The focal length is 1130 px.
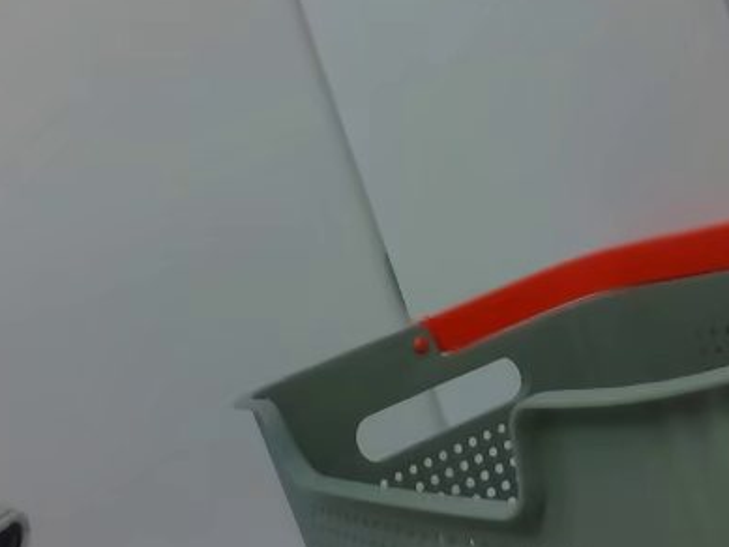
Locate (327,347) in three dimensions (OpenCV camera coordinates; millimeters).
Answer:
(-30, 59, 900)

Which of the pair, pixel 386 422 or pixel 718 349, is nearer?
pixel 718 349

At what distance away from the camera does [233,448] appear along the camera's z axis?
860mm

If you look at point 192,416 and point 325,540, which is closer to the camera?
point 325,540

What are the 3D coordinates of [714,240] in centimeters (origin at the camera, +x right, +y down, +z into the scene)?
(18.3, -1.7, 60.6)

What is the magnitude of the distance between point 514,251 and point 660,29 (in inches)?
8.15

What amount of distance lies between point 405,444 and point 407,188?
0.215 meters

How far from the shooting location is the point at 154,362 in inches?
33.12

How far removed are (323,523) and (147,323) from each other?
0.361 metres

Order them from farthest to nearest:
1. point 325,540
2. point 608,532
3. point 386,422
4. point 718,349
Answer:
point 386,422
point 718,349
point 325,540
point 608,532

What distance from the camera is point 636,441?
0.306 m

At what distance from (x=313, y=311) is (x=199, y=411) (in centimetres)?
12.1

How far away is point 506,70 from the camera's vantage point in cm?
73.7

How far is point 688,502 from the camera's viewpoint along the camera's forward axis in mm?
304

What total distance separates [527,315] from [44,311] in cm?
35.5

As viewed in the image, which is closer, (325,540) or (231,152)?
(325,540)

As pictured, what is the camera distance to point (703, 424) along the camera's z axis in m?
0.293

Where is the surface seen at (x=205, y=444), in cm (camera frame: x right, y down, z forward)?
(-12.0, 13.0, 85.1)

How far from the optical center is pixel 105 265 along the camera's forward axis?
0.832 meters

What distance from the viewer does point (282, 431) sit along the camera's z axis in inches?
20.96

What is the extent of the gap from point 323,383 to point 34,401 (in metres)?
0.289

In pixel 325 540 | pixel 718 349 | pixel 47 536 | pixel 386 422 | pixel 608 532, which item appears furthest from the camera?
pixel 386 422

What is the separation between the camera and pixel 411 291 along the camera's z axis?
0.914 m
